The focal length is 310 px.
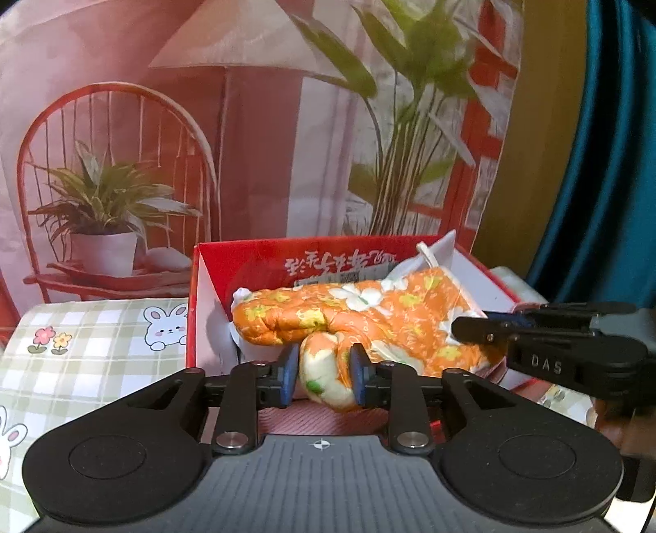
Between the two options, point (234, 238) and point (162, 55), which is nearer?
point (162, 55)

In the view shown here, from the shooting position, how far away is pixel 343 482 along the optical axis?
0.160 ft

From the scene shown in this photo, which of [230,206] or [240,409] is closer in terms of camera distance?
[240,409]

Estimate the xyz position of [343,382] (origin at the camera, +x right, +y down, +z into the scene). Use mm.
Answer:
(9, 44, 126)

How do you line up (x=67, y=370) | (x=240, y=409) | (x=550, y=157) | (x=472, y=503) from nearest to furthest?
1. (x=472, y=503)
2. (x=240, y=409)
3. (x=67, y=370)
4. (x=550, y=157)

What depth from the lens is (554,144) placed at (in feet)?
1.569

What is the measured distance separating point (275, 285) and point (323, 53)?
0.313 metres

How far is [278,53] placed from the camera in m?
0.320

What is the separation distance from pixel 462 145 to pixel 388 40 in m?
0.210

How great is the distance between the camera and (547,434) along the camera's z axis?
5.1cm

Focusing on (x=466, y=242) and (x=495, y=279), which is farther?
(x=466, y=242)

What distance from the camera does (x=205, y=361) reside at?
0.186m

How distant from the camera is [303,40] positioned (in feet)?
1.031

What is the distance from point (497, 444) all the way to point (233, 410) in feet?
0.210

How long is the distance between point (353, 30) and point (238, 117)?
20.2 centimetres

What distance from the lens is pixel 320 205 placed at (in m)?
0.458

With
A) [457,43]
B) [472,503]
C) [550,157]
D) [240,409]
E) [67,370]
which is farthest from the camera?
[550,157]

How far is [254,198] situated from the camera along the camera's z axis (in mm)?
432

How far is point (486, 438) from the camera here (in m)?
0.055

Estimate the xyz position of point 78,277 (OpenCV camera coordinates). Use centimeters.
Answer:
(-44.3, -0.3, 42.8)

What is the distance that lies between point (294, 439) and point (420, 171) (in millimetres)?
472

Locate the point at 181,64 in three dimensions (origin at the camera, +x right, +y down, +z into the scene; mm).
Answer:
(-187, -281, 299)

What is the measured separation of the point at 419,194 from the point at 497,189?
18.8cm
